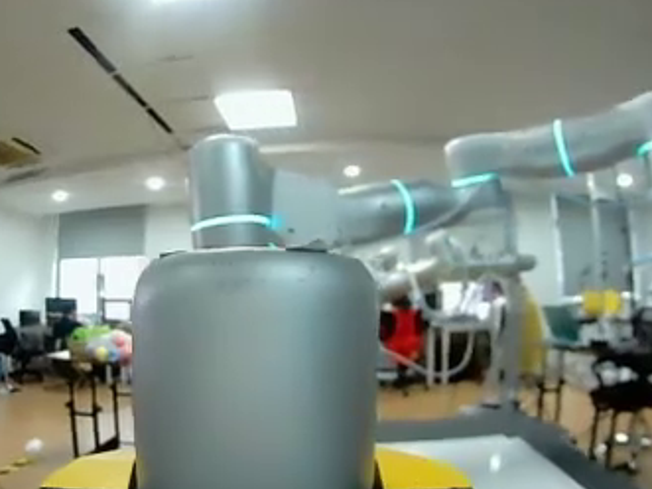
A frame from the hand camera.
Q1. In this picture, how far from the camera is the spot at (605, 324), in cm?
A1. 374.8 centimetres or so.

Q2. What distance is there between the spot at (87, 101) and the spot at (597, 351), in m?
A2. The distance is about 3.752 metres.

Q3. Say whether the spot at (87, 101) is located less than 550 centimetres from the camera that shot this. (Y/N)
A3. Y.

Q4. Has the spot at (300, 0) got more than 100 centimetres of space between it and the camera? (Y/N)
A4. Y.

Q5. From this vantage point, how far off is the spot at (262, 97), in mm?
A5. Close to 3120 millimetres.

